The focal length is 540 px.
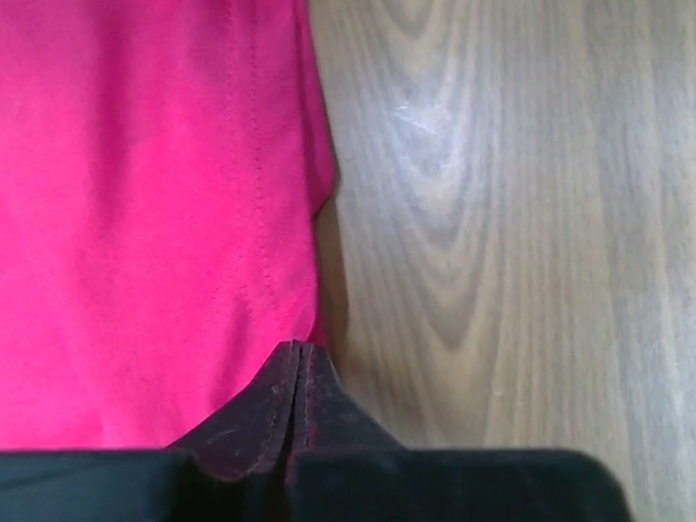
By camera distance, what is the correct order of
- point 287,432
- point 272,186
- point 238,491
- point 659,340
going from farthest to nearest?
point 272,186 → point 659,340 → point 287,432 → point 238,491

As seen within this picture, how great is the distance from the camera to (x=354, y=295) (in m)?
0.17

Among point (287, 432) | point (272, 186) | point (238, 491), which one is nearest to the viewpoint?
point (238, 491)

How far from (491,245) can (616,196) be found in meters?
0.03

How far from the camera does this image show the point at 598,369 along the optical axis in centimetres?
14.6

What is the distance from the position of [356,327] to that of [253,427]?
83 mm

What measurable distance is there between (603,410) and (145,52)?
175 millimetres

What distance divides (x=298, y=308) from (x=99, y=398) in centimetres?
8.0

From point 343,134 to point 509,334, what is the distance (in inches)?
3.00

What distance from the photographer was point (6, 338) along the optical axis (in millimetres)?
196

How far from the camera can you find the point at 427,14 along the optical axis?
156 millimetres

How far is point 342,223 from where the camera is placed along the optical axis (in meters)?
0.17

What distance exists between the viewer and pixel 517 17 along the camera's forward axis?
0.490 ft

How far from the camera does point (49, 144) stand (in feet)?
0.58

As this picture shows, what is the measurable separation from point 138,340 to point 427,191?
10.6 cm

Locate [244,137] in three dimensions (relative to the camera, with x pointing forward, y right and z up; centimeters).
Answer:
(16.6, -3.2, 3.8)

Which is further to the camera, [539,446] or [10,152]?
[10,152]

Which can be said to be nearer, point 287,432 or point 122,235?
point 287,432

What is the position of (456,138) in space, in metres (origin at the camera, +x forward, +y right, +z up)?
(0.155, 0.030, 0.034)

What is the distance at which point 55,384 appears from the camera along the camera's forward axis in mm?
191

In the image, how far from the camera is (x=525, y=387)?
0.498 feet

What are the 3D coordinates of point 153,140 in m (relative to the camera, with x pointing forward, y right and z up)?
(0.175, -0.064, 0.040)

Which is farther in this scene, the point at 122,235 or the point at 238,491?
the point at 122,235
